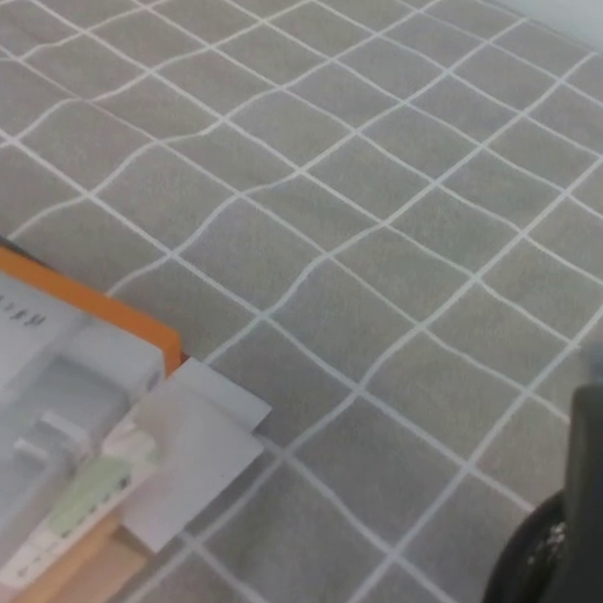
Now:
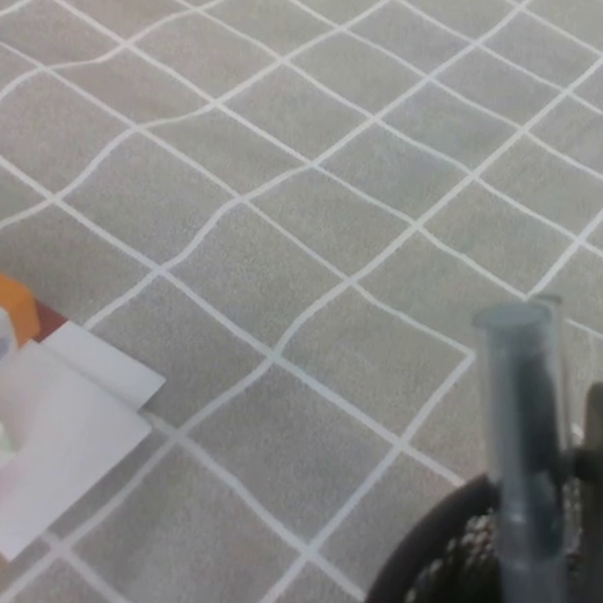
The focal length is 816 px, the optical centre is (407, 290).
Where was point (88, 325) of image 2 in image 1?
[207, 361]
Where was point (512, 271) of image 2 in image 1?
[559, 319]
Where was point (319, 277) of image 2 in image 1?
[395, 322]
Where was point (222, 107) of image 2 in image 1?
[306, 174]
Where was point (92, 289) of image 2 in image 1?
[209, 331]
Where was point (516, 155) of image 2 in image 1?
[560, 215]
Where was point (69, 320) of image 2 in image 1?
[191, 357]
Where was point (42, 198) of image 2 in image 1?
[162, 254]
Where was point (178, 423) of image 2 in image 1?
[284, 444]
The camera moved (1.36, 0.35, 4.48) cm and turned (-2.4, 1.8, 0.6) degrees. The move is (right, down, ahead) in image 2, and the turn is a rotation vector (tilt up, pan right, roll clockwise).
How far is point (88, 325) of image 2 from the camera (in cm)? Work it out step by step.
Same point in image 1: (207, 361)
Lens distortion: small
Without the rotation = (207, 361) rotated by (2.4, -1.8, -0.6) degrees = (181, 329)
Shift in x = 181 - 88 = 93 px
Pixels from centre = 181 - 407 = -226 px
Depth = (focal length * move right - pixels from centre * move ahead) / shift = (816 * 1.36 - (-226) * 4.48) / 93 = (1109.76 - (-1012.48)) / 93 = 2122.24 / 93 = 22.8 cm
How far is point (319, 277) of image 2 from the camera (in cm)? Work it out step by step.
Same point in image 1: (395, 322)
Lens distortion: small
Without the rotation = (395, 322) rotated by (2.4, -1.8, -0.6) degrees = (370, 288)
Shift in x = 370 - 319 = 51 px
Pixels from centre = 370 - 407 = -37 px
Depth = (focal length * move right - pixels from centre * move ahead) / shift = (816 * 1.36 - (-37) * 4.48) / 51 = (1109.76 - (-165.76)) / 51 = 1275.52 / 51 = 25.0 cm
